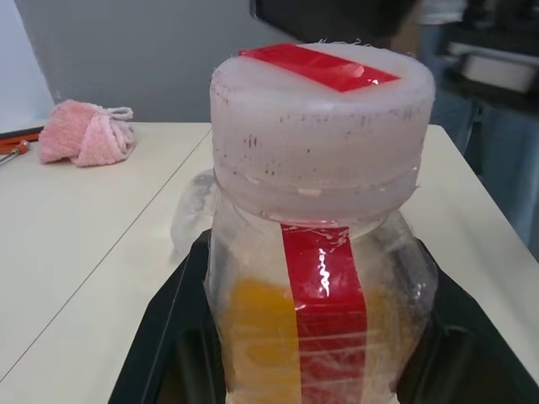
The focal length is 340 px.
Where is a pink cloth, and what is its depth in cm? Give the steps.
Location: (85, 134)
Endpoints: (85, 166), (91, 104)
Apparent size = √((91 - 85)² + (166 - 104)²) = 62 px
Actual size ≈ 9.5 cm
Depth = focal length · actual size / apparent size = 340 · 9.5 / 62 = 52.1 cm
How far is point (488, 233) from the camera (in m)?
0.330
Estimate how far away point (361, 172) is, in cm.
5.5
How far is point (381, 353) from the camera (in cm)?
6.1
